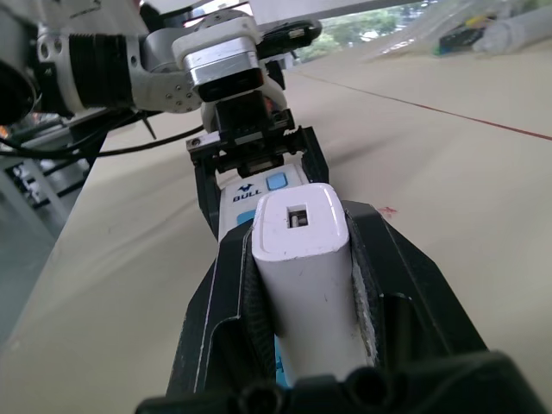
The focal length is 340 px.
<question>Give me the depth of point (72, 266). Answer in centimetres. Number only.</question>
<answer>25.8</answer>
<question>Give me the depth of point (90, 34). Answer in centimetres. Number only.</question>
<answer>23.8</answer>
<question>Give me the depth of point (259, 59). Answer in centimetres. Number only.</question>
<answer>18.8</answer>
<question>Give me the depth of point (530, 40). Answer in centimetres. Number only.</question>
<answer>40.1</answer>
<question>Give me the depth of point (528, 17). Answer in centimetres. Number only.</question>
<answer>41.2</answer>
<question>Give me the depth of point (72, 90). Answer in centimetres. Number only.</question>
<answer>24.5</answer>
